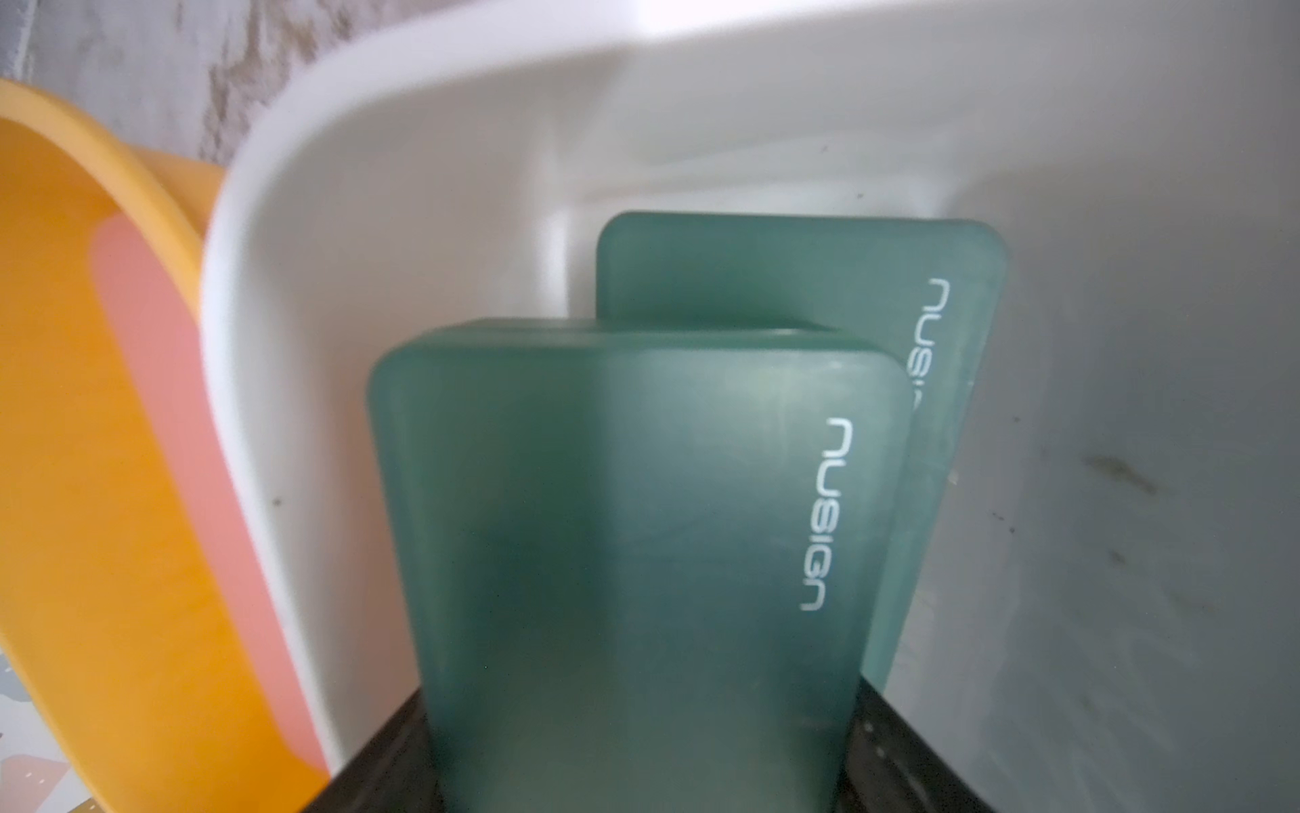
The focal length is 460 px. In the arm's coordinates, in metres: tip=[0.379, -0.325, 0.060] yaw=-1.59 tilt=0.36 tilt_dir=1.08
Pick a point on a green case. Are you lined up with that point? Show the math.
Green case: at (900, 283)
Going straight down, the gripper lands at: (685, 572)
Offset right in the picture ≈ 0.041 m
Offset up in the picture ≈ 0.074 m
Picture right, in the arm's axes = (cos(yaw), sin(yaw)) = (cos(-1.59), sin(-1.59)) = (-0.019, -1.000)
Picture up, in the arm's axes = (-sin(yaw), cos(yaw)) = (1.000, -0.019)
Move = offset right * picture right + offset up * picture up = 0.041 * (-0.019, -1.000) + 0.074 * (1.000, -0.019) = (0.073, -0.042) m
New position = tip + move = (0.379, -0.325) + (0.073, -0.042) = (0.452, -0.367) m
Length of the move = sqrt(0.073^2 + (-0.042)^2) = 0.084 m
Lined up (within 0.02 m)? 0.084 >= 0.02, so no
